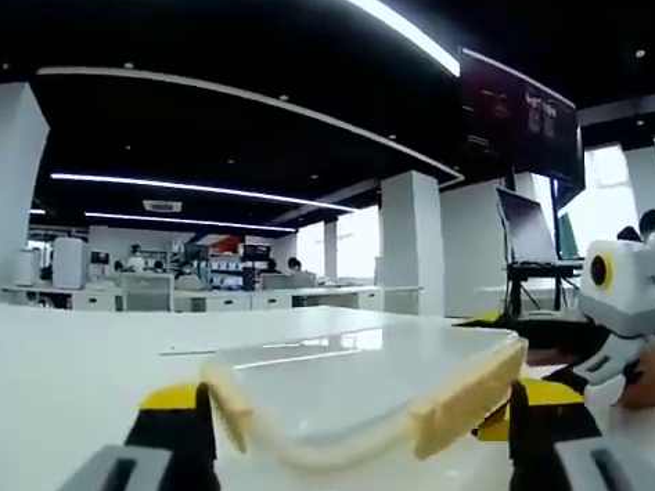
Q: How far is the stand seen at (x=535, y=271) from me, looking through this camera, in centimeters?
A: Roughly 66.0 cm from the viewpoint.
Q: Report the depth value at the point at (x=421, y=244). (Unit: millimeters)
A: 4304 mm or so.
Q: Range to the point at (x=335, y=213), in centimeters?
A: 590.2 cm or so.
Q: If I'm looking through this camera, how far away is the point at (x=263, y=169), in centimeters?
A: Roughly 472.3 cm.
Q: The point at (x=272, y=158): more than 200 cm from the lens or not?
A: Yes
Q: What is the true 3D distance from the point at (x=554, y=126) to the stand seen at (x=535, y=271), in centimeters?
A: ~59.5 cm
